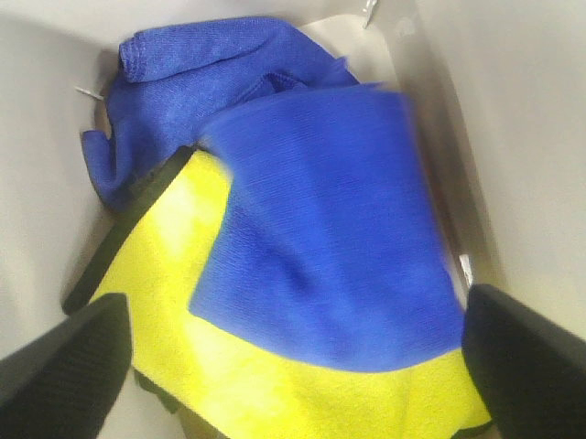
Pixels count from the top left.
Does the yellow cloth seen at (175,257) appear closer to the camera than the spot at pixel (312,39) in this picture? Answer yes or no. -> yes
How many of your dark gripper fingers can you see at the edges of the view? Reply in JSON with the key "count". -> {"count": 2}
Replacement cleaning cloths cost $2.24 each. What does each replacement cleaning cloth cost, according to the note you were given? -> $2.24
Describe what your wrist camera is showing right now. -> I'm looking down into a pale, light-coloured container holding crumpled fabric in blue and bright yellow. A smooth blue piece lies over the yellow cloth, with more blue fabric bunched up behind it. My two dark, blurry gripper fingers show at the lower left and lower right.
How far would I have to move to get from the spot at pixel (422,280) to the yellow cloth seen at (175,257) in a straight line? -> 0.138 m
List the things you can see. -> Blue fabric, yellow cloth, pale container, dark gripper fingers
